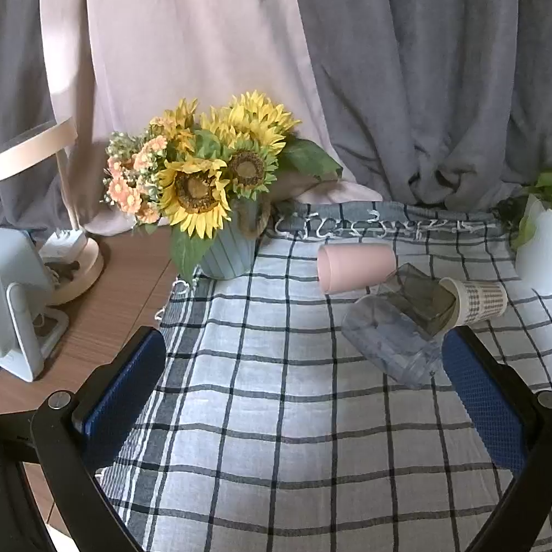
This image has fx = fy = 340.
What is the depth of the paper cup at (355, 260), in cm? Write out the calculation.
Physical span ≈ 6.6 cm
Edges: (354, 243), (359, 288)
Apparent span = sqrt((359 - 354)^2 + (288 - 243)^2) = 45 px
Depth = focal length * physical span / apparent span = 340 * 6.6 / 45 = 49.9 cm
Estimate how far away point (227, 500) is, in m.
0.255
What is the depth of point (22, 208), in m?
0.640
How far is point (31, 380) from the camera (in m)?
0.336
